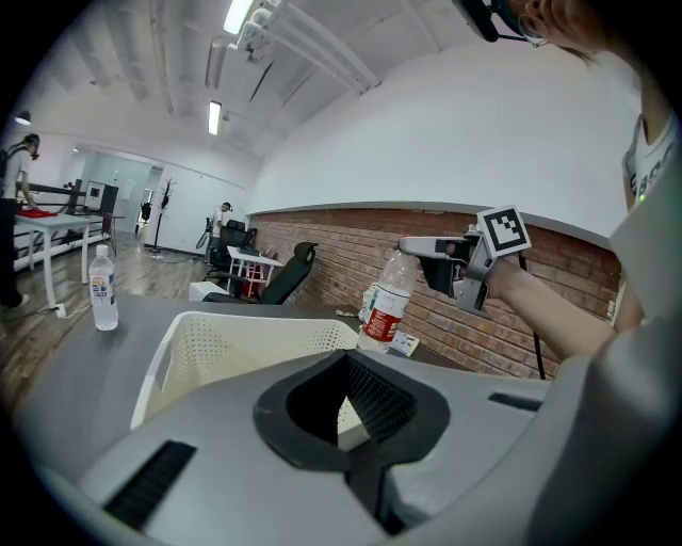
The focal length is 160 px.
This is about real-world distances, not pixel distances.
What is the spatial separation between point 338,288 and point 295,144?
2.486 meters

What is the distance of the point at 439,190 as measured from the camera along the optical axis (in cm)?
63.2

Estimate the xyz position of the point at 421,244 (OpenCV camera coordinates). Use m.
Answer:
(0.123, -0.040, 0.231)

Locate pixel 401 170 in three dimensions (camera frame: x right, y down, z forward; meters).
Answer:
(0.336, -0.566, 0.792)

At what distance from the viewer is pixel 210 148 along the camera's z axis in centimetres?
288.9

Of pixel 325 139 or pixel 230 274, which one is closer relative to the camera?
pixel 230 274

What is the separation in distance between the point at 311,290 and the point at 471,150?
1461mm

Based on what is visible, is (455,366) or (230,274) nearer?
(455,366)

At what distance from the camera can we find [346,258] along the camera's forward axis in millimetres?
1182

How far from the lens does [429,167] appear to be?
673 millimetres

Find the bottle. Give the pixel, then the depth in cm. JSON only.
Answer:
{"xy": [385, 306], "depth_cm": 27.2}

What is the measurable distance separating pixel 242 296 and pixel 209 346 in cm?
252.6

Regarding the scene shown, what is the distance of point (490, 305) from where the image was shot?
53.3 centimetres

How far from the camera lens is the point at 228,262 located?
92.98 inches

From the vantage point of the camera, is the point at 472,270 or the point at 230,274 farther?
the point at 230,274

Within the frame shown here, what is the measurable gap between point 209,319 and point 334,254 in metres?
1.078

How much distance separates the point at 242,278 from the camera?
50.85 inches

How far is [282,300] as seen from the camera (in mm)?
1042
